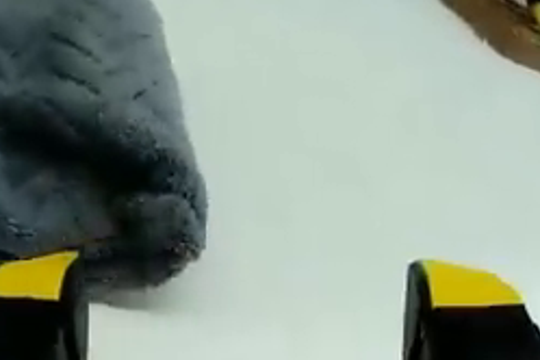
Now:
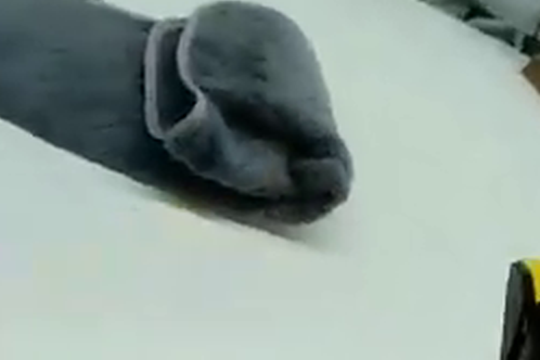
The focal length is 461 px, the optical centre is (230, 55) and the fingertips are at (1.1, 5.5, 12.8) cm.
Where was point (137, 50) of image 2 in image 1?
out of view
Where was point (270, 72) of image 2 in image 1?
[75, 62]
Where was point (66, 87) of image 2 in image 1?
out of view
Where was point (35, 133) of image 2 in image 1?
out of view
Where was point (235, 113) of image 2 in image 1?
[23, 134]
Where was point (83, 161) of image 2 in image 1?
out of view
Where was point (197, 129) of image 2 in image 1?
out of view
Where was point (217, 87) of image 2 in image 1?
[2, 95]
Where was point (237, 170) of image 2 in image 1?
[19, 228]
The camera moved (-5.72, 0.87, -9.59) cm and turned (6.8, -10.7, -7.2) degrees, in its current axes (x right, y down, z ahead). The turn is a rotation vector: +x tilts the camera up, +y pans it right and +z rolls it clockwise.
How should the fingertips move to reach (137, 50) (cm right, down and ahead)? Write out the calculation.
In image 1: out of view, so can't triangulate
Estimated depth ≈ 34.4 cm
Right of the camera = (x - centre x) · depth / focal length = (137 - 230) · 34.4 / 461 = -6.9 cm
Down from the camera = (y - centre y) · depth / focal length = (50 - 55) · 34.4 / 461 = -0.4 cm
Offset = (right, down, depth) - fingertips = (-6.9, -0.4, 34.4) - (1.1, 5.5, 12.8) = (-8.0, -5.9, 21.6) cm
Is that point where the fingertips would close? no
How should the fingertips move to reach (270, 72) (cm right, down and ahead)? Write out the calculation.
In image 1: (75, 62)
Lens distortion: small
Corrected for the turn = (75, 62) rotated by (-6.8, 10.7, 7.2) degrees = (162, 102)
Shift in x = 162 - 270 = -108 px
Pixels from centre = 162 - 230 = -68 px
Depth = (focal length · move right - pixels from centre · move ahead) / shift = (461 · (-5.72) - (-68) · (-9.59)) / (-108) = (-2636.92 - 652.12) / (-108) = -3289.04 / (-108) = 30.5 cm
Right of the camera = (x - centre x) · depth / focal length = (270 - 230) · 30.5 / 461 = 2.6 cm
Down from the camera = (y - centre y) · depth / focal length = (72 - 55) · 30.5 / 461 = 1.1 cm
Offset = (right, down, depth) - fingertips = (2.6, 1.1, 30.5) - (1.1, 5.5, 12.8) = (1.5, -4.4, 17.7) cm
Is that point where the fingertips would close? no
